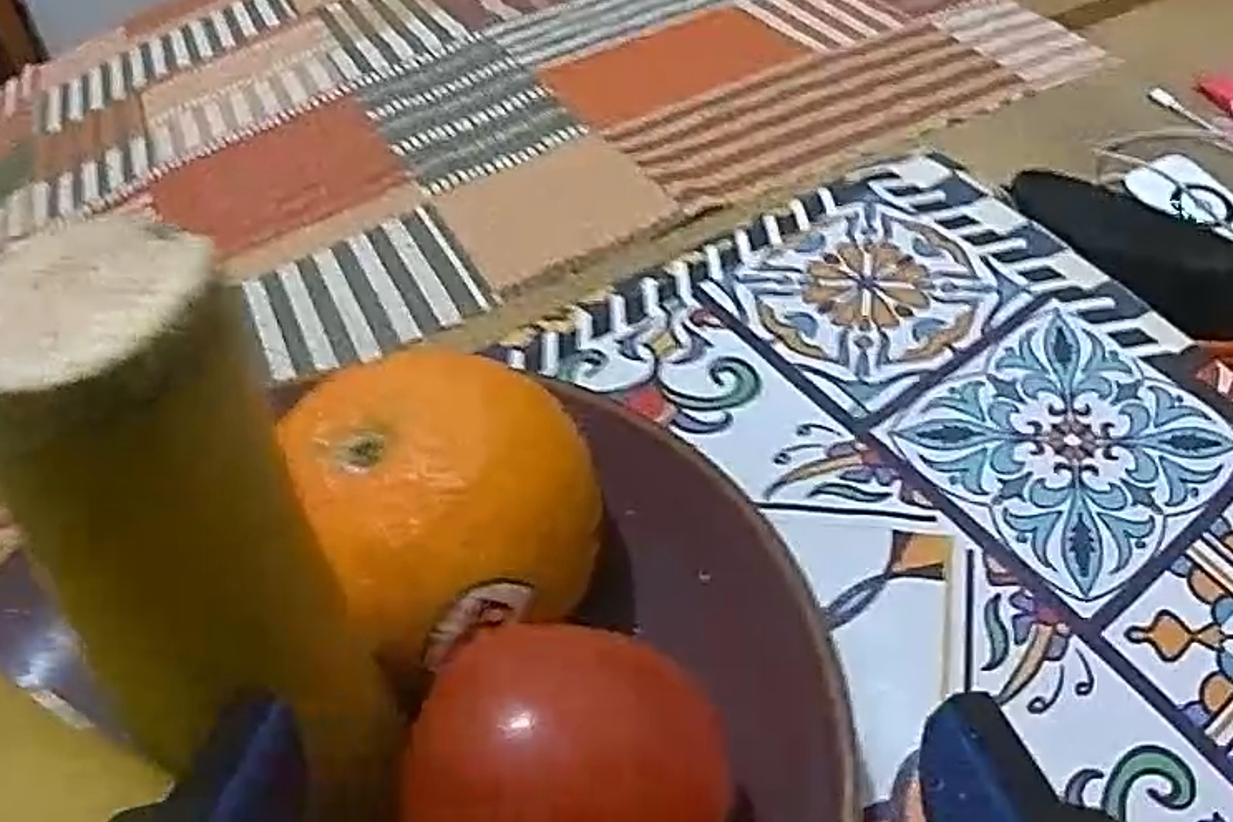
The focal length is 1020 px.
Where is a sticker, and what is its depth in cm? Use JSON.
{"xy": [490, 605], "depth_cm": 15.3}
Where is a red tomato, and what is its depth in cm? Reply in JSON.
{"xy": [563, 769], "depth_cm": 12.3}
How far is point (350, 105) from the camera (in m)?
0.759
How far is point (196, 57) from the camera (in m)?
0.898
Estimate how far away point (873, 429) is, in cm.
22.2
